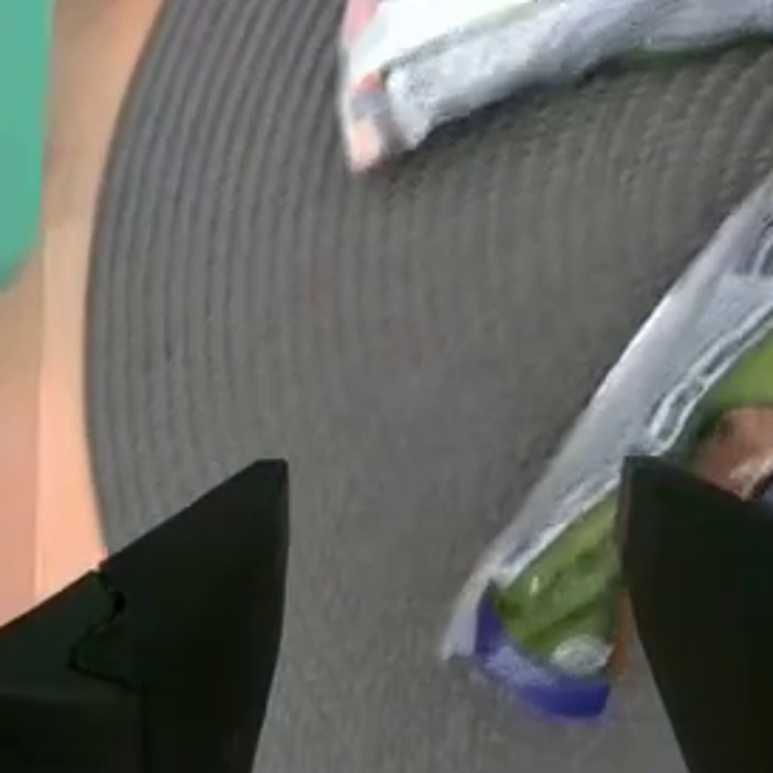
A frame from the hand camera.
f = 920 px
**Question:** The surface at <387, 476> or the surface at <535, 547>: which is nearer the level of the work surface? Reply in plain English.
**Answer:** The surface at <387, 476> is lower.

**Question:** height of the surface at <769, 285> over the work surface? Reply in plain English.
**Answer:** Its height is 2.5 centimetres.

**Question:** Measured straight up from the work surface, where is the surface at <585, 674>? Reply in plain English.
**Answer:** It's 2.0 centimetres up.

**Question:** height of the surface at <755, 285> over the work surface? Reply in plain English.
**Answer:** It's 2.4 centimetres up.

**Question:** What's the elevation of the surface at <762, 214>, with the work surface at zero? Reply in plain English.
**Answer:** It's 1.7 centimetres up.

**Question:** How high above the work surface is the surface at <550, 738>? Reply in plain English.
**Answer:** Its height is 0.0 centimetres.

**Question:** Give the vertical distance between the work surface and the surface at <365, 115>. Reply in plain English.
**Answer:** It's 1.8 centimetres up.

